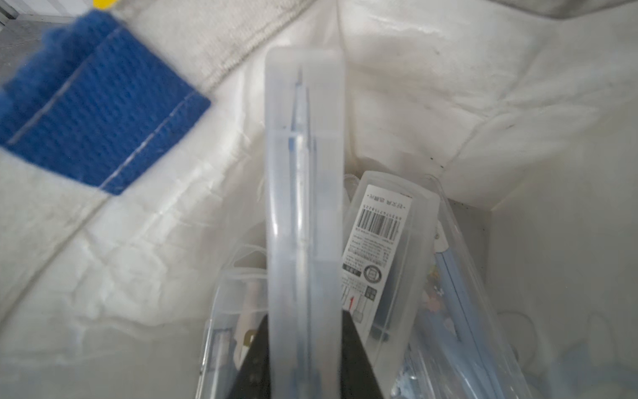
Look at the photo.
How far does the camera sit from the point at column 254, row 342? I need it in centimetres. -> 8.5 cm, roughly.
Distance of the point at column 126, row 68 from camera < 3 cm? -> no
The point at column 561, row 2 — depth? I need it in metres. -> It's 0.069 m away.
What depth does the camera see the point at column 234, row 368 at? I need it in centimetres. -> It's 14.9 cm away.
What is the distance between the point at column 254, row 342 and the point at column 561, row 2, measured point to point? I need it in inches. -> I get 4.5 in.
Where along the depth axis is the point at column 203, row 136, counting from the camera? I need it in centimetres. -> Close to 9.7 cm.
